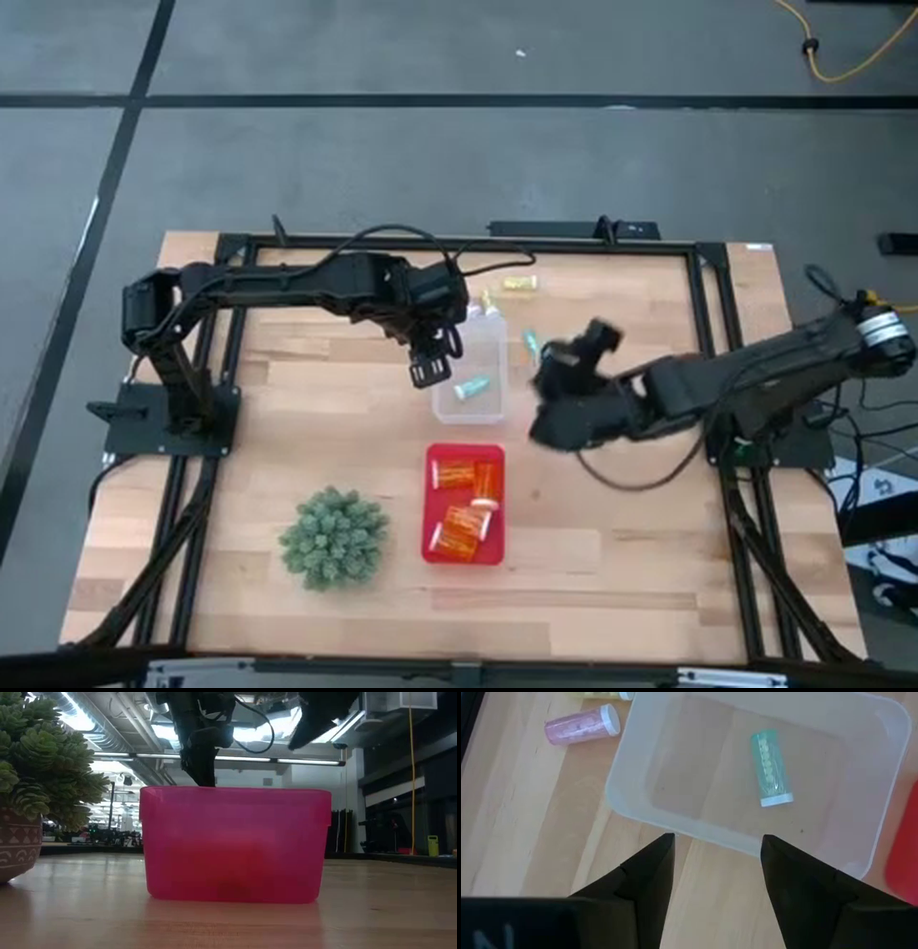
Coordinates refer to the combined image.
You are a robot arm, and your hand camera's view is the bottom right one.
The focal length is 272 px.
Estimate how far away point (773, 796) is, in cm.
21.6
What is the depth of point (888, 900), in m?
0.058
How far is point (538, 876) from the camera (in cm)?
25.4
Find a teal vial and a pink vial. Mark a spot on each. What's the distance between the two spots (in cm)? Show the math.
Teal vial: pixel (771, 769), depth ≈ 22.5 cm
Pink vial: pixel (581, 723), depth ≈ 24.0 cm
Difference across the image ≈ 17.0 cm
Depth difference = 24.0 - 22.5 = 1.5 cm
Distance = √(difference across the image² + depth difference²) = √(17.0² + 1.5²) = 17.1 cm
